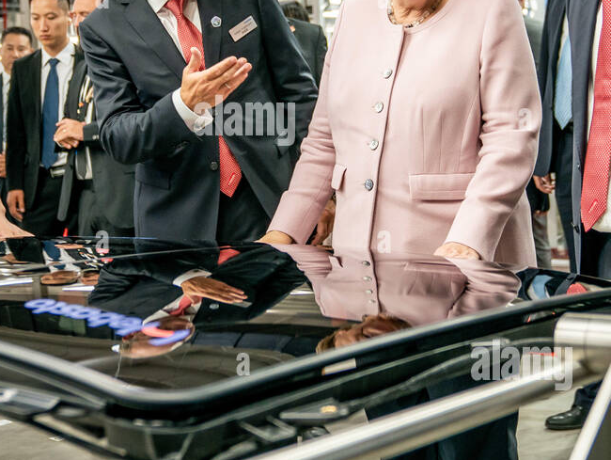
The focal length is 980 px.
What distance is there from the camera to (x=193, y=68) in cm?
187

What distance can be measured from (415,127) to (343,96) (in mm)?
176

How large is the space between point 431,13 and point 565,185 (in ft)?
2.43

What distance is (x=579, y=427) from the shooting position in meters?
3.47

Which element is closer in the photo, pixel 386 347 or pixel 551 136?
pixel 386 347

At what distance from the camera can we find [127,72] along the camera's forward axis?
7.19 feet

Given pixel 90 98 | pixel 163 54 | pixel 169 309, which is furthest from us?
pixel 90 98

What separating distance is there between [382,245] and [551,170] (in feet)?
5.46

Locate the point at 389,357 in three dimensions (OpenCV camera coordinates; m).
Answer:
(0.07, 0.10, 0.79)

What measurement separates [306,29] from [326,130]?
7.22 feet

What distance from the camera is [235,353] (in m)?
0.81

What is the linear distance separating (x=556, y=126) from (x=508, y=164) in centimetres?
100

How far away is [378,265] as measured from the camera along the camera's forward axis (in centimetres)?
130

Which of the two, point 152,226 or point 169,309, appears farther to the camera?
point 152,226

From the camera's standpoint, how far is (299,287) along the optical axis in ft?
3.78

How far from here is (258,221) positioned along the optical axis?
7.39 ft

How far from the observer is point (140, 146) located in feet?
6.60

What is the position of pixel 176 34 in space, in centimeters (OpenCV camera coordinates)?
(-29, -44, 220)

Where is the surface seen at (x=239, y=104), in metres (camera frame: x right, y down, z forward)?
(-0.15, -0.28, 2.20)

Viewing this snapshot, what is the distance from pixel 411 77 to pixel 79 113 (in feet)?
6.68

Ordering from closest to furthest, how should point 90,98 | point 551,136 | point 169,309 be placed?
point 169,309, point 551,136, point 90,98

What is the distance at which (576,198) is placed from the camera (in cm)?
194
